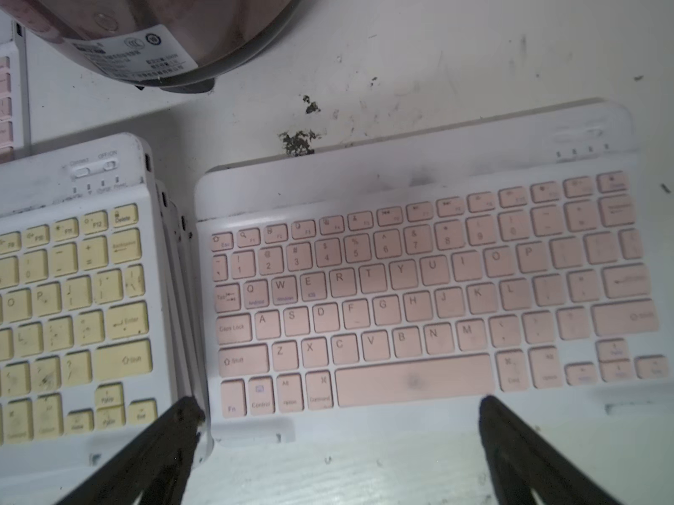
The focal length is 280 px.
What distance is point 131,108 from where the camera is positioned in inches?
7.82

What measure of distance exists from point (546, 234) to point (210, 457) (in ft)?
0.738

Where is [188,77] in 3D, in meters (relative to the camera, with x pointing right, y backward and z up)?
(-0.082, -0.156, 0.090)

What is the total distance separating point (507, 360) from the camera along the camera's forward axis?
5.98 inches

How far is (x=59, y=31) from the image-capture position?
127mm

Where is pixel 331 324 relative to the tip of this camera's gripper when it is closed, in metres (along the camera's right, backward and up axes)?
(-0.004, -0.069, 0.011)

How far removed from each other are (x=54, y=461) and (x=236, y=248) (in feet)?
0.436

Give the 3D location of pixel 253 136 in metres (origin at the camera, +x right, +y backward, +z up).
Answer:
(-0.054, -0.184, 0.070)

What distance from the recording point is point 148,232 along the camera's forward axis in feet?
0.493

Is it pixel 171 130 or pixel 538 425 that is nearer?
pixel 538 425

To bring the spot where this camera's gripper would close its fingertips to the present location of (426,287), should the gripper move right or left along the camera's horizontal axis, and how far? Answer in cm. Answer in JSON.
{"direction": "right", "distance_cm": 5.0}

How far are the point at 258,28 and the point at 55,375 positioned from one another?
0.196 metres

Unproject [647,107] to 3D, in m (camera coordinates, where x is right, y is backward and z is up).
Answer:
(0.169, -0.153, 0.074)

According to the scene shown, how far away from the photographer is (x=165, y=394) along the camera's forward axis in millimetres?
143

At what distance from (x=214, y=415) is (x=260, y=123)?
0.171 m

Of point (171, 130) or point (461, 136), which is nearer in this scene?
point (461, 136)

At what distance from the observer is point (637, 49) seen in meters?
0.156

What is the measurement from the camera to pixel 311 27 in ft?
0.605

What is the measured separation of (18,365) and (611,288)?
1.034 ft

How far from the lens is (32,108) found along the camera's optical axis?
20.4 cm

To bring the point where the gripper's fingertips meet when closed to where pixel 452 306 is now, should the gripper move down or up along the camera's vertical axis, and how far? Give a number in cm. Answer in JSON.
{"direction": "up", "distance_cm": 2.2}

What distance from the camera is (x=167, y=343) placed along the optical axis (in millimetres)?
148

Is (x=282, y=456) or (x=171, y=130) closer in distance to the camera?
(x=282, y=456)

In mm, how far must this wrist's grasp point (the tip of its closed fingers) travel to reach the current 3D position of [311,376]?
72

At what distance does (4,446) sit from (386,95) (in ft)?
0.903
